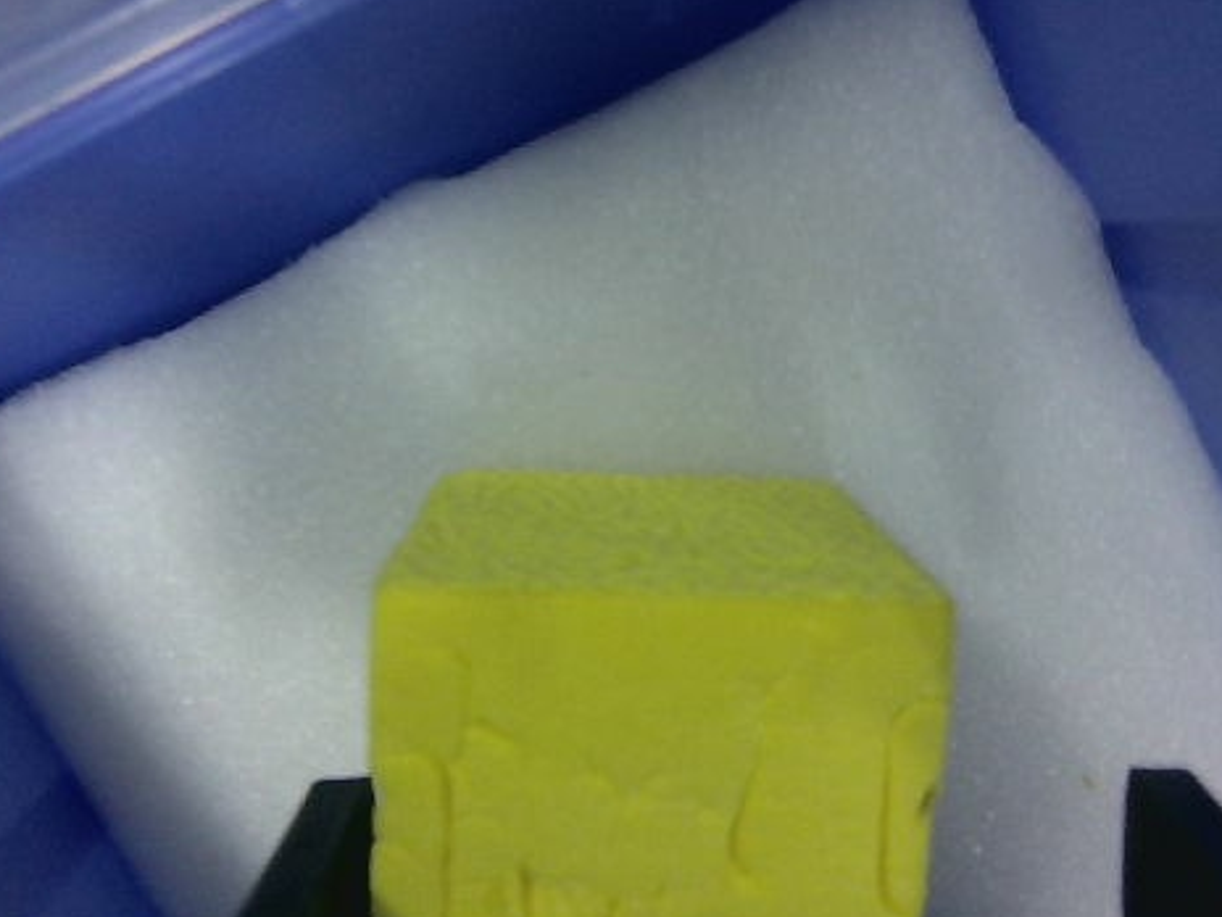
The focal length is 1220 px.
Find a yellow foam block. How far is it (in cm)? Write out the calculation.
Position in the image: (657, 786)
Edge pixels: (372, 733), (946, 733)
Apparent size = 946 − 372 = 574 px
True size ≈ 5.5 cm
Distance = focal length × true size ÷ apparent size = 1220 × 5.5 ÷ 574 = 11.7 cm
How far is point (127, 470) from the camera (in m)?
0.172
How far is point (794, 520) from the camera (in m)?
0.153
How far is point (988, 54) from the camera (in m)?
0.175
